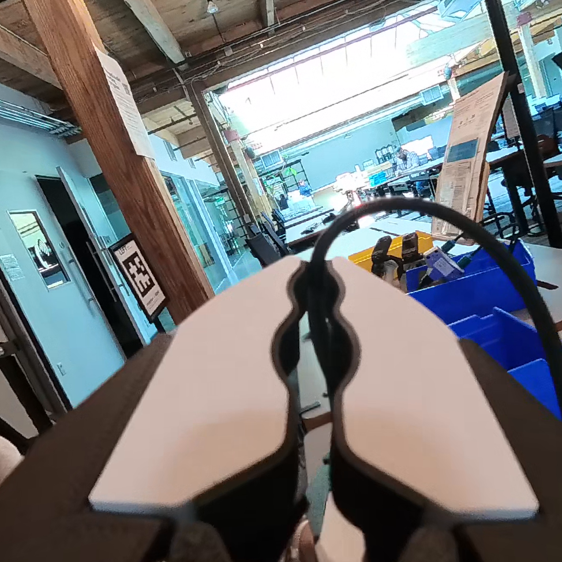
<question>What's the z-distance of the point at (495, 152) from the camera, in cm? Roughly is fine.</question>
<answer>457 centimeters</answer>
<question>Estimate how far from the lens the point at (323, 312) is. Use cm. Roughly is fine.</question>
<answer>13 centimeters</answer>
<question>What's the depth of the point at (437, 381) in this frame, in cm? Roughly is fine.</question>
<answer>8 centimeters</answer>
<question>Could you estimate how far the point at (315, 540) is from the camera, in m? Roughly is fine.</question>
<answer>0.55 meters</answer>
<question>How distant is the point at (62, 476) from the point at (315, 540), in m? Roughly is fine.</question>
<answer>0.57 meters</answer>
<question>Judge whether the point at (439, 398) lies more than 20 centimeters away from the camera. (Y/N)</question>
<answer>N</answer>
